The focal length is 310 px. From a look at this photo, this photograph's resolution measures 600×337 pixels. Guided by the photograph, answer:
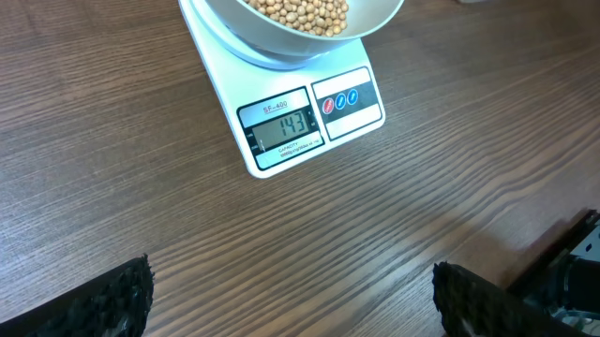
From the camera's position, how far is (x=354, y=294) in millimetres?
293

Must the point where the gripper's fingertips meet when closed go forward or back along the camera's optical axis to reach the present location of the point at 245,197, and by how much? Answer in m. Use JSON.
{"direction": "forward", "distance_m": 0.166}

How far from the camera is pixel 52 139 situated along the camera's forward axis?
0.214 meters

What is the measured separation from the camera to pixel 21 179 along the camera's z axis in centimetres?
20.5

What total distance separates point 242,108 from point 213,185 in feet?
0.224

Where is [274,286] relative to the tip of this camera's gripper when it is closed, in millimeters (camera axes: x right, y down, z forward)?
(-22, 69, 169)

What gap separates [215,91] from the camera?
26.0 centimetres

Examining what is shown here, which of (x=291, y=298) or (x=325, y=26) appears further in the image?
(x=291, y=298)

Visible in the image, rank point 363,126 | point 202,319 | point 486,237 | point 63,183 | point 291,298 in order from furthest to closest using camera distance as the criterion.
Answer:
point 486,237
point 363,126
point 291,298
point 202,319
point 63,183

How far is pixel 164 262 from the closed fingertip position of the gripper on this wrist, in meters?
0.177

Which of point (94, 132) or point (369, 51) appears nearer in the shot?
point (94, 132)

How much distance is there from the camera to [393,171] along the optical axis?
32.4cm

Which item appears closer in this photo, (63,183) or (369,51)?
(63,183)

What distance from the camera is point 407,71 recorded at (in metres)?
0.344

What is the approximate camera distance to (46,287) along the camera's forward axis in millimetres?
204

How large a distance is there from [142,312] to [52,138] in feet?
0.623

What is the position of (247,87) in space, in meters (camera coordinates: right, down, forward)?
(-0.043, -0.067, 0.247)

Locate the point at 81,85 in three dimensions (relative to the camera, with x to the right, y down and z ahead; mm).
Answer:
(-163, -62, 223)

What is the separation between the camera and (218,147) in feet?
0.843

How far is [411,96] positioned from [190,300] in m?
0.300

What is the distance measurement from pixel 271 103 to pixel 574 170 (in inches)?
18.91

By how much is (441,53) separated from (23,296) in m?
0.452

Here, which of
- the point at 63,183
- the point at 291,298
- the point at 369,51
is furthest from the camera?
the point at 369,51

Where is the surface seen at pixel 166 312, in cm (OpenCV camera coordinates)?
(-10.3, 10.9, 23.1)

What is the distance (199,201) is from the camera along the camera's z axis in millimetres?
247

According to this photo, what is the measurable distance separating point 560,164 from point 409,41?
30.3 cm

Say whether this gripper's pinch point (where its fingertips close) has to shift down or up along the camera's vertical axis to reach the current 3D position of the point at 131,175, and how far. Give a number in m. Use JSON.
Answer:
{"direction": "up", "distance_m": 0.029}
